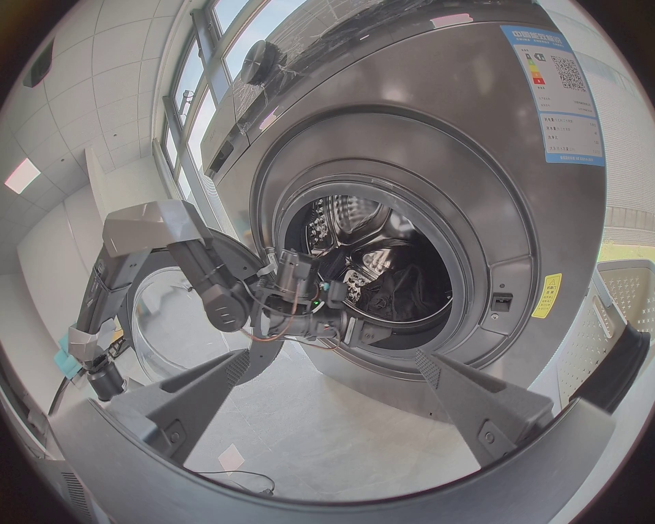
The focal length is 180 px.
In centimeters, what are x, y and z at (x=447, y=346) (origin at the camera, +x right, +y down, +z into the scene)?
(17.0, 12.1, 20.7)

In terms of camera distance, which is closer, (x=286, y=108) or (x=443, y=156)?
(x=443, y=156)

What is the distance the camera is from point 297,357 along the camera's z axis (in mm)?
742

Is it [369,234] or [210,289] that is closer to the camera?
[210,289]

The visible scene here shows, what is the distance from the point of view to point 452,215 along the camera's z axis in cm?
13.6

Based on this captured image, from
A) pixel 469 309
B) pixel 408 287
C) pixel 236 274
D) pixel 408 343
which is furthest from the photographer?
pixel 408 287

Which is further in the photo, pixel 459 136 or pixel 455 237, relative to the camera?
pixel 455 237

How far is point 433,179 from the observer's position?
130 mm

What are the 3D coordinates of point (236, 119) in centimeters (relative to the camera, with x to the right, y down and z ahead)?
(-13.1, -20.3, 19.3)

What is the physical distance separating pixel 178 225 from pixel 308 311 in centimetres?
20.5

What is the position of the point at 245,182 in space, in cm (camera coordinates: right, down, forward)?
(-14.2, -13.5, 27.2)

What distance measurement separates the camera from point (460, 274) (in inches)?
6.03

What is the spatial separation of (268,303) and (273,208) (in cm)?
15.1

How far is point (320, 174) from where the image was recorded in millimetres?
195

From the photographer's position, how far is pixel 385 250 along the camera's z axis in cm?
53.2

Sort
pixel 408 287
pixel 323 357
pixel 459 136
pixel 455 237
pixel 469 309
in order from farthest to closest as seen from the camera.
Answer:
pixel 323 357 → pixel 408 287 → pixel 469 309 → pixel 455 237 → pixel 459 136

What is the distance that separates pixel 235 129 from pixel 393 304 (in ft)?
1.464

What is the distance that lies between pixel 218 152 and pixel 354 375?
1.993 ft

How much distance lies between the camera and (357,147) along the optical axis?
153mm

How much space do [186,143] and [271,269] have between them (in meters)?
2.703

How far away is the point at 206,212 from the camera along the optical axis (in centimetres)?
207.7

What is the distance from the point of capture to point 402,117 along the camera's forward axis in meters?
0.112

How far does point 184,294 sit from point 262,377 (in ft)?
1.930
